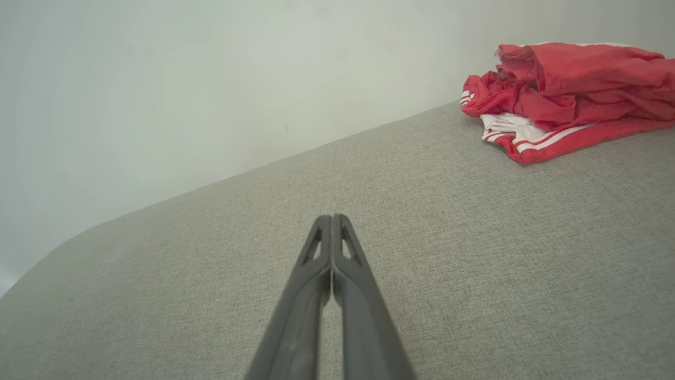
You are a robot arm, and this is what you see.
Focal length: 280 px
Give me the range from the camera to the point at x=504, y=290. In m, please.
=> about 0.169m
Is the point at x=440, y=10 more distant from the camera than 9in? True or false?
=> true
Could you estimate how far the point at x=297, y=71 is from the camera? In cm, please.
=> about 59.4cm
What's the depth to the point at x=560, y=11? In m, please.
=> about 0.535m
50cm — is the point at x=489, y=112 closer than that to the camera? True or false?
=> true
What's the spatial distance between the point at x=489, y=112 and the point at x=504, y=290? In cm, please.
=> about 23.4cm
